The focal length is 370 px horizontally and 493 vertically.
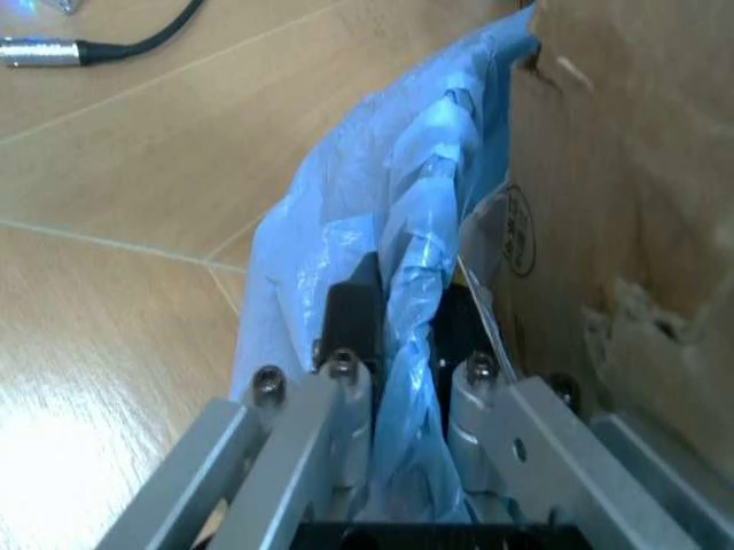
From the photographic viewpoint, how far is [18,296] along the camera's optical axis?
252 millimetres

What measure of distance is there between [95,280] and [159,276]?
42 mm

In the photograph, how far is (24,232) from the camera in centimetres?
26.5

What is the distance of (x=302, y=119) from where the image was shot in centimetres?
40.0

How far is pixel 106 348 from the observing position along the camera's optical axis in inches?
10.32

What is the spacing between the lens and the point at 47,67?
308 mm

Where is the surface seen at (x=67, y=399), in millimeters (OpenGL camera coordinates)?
(-196, -62, -244)

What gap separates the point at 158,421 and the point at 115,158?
0.17 m

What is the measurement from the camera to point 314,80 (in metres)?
0.43

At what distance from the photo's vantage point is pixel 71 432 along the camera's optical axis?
0.785 feet

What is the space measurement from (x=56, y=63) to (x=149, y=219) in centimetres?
12.8

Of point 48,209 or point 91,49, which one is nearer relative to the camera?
point 48,209

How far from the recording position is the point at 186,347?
28.3 centimetres

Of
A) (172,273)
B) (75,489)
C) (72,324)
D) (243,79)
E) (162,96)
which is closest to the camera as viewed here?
(75,489)

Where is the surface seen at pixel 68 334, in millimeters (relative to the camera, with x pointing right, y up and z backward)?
(-205, -31, -256)

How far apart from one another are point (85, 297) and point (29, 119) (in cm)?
12.2

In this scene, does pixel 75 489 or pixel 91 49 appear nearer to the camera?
pixel 75 489

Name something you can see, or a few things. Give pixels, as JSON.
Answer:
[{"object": "torn cardboard box", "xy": [624, 172]}]
